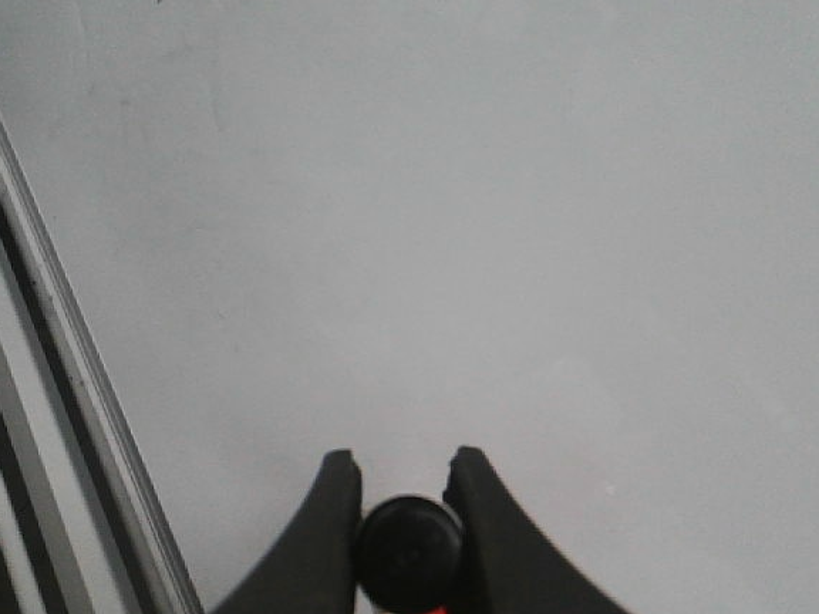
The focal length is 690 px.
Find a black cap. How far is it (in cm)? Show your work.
Position in the image: (408, 539)
Endpoints: (388, 609), (425, 499)
Size in pixels = sqrt((425 - 388)**2 + (609 - 499)**2) = 116 px
Real size ~ 1.4 cm
Distance from the camera = focal length * real size / size in pixels = 690 * 1.4 / 116 = 8.3 cm
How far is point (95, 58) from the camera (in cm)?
32.0
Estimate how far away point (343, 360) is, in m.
0.232
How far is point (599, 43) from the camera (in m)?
0.194
